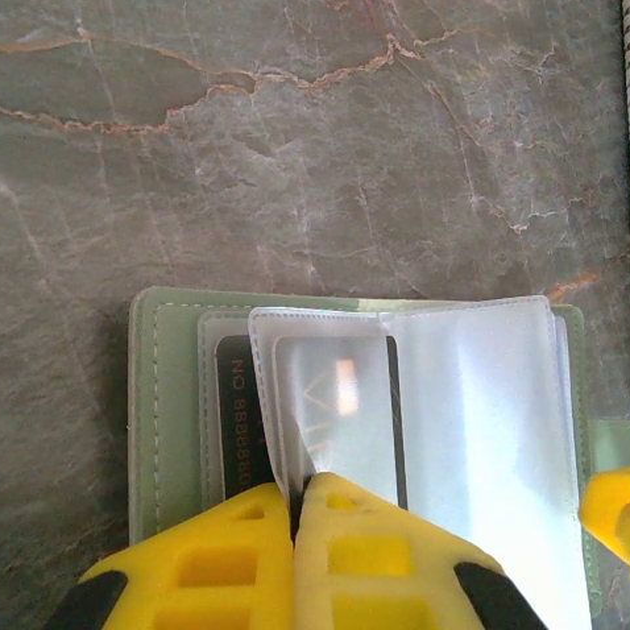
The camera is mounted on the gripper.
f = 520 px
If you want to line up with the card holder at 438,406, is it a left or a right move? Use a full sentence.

To grasp the card holder at 438,406, the jaws have to slide right.

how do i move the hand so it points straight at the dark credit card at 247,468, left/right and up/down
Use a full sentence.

Aiming the tool tip at the dark credit card at 247,468 without moving forward requires 1.1 centimetres to the left and 0.4 centimetres up.

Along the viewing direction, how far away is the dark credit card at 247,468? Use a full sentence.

Seen from the camera, the dark credit card at 247,468 lies at a depth of 9.7 centimetres.

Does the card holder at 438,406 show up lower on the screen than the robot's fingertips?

No.

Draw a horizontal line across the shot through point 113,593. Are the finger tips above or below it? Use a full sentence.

In the shot, the finger tips are above point 113,593.

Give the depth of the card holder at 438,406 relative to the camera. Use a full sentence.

The distance between the lens and the card holder at 438,406 is 13.6 centimetres.

